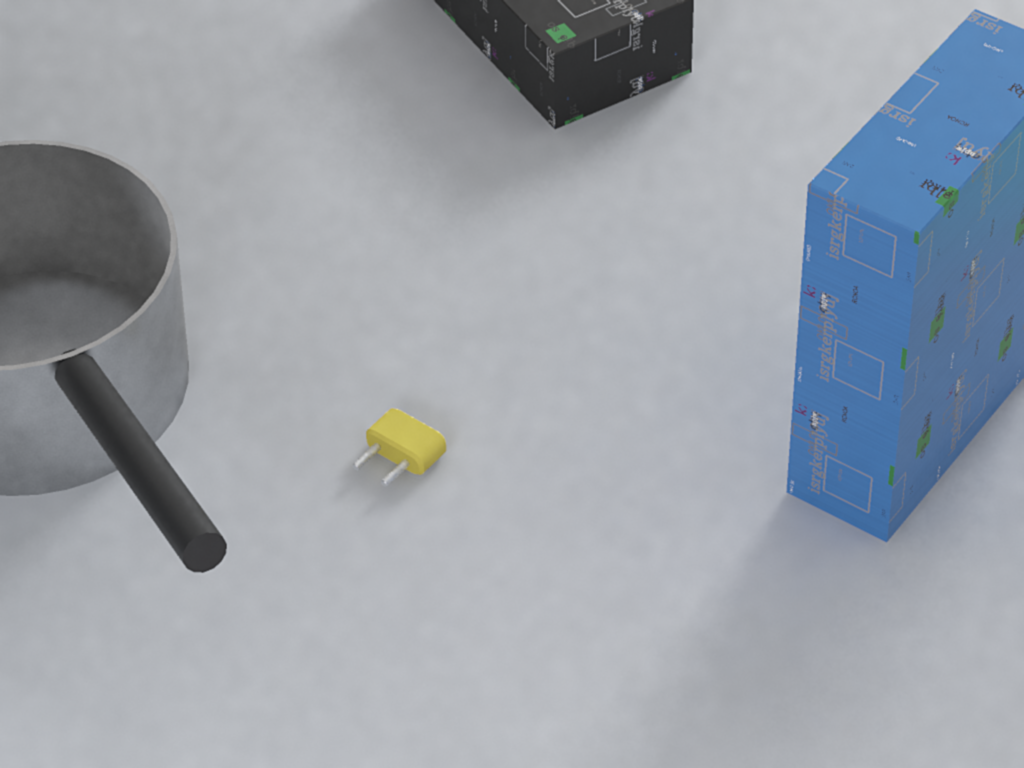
Quick one: depth of the plug at pixel (402, 444) (m)? Answer in JSON.
Answer: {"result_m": 1.6}
What's the range from the camera to the box at pixel (913, 284) (m)? Answer in JSON.
Answer: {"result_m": 1.4}
How far does the camera sit from point (962, 58) (m)? Answer in JSON.
Answer: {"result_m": 1.5}
